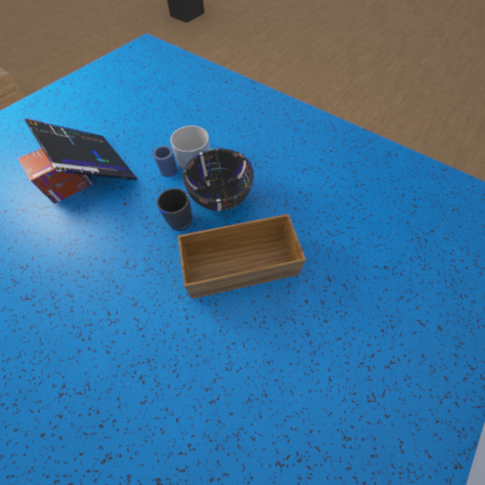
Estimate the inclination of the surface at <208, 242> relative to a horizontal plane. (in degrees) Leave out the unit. 90
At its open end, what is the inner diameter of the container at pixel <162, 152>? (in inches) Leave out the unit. 1.1
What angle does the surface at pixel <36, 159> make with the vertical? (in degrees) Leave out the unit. 90
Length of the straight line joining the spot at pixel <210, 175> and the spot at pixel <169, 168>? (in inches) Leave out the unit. 3.2
